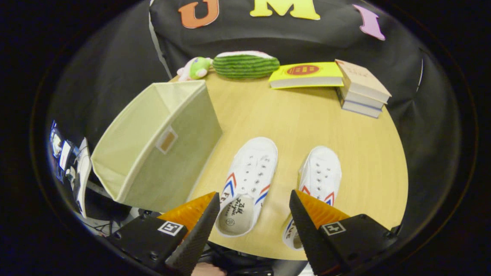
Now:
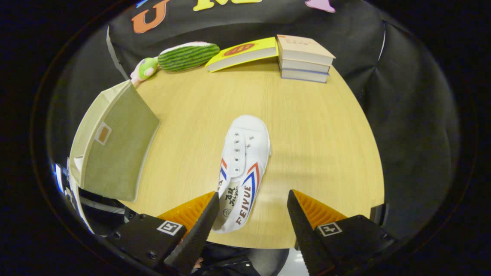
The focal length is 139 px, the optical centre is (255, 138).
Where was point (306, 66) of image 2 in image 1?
[364, 100]
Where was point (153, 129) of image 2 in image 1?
[215, 141]
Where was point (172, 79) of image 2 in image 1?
[229, 87]
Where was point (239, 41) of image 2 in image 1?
[298, 59]
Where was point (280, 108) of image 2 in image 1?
[344, 140]
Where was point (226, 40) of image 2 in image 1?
[284, 55]
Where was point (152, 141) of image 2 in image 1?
[211, 153]
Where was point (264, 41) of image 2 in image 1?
[327, 67]
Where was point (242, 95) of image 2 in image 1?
[311, 121]
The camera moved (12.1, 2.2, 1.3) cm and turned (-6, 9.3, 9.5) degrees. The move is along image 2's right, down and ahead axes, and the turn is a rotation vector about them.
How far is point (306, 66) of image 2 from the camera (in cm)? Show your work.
In image 1: (364, 100)
Lens distortion: too large to triangulate
Estimated depth ≈ 36.2 cm
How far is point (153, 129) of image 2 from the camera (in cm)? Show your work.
In image 1: (215, 141)
Lens distortion: too large to triangulate
Estimated depth ≈ 30.1 cm
